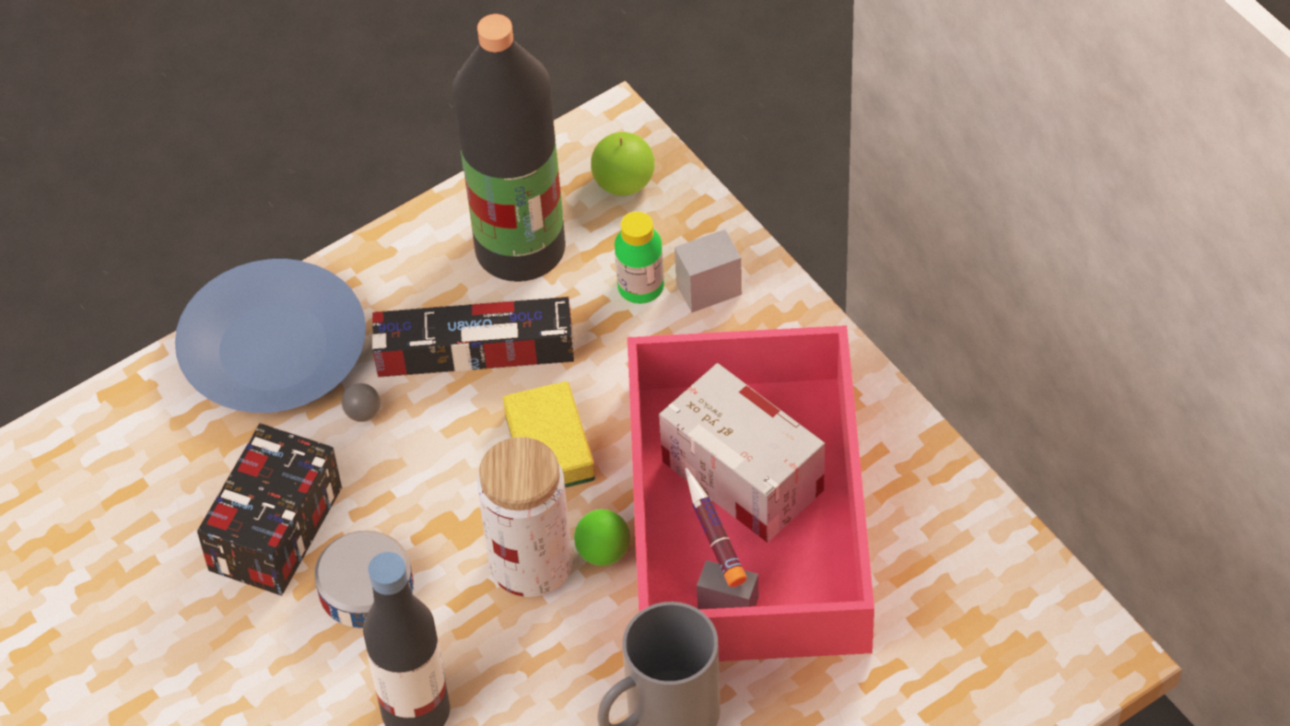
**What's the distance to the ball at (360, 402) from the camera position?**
about 2.76m

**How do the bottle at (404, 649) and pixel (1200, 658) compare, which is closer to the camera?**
the bottle at (404, 649)

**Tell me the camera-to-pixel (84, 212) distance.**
about 3.88m

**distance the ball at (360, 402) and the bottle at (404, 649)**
about 0.35m

